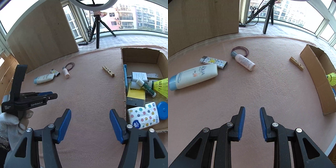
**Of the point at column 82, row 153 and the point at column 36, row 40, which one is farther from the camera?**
The point at column 36, row 40 is the farther one.

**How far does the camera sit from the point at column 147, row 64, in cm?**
The depth is 22.4 cm.

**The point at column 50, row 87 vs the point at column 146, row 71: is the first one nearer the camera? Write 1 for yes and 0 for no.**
0

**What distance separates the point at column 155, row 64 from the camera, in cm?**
The depth is 20.8 cm.

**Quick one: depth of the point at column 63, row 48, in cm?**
The camera is 42.8 cm from the point at column 63, row 48.

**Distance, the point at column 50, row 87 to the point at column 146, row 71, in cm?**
~38.5 cm

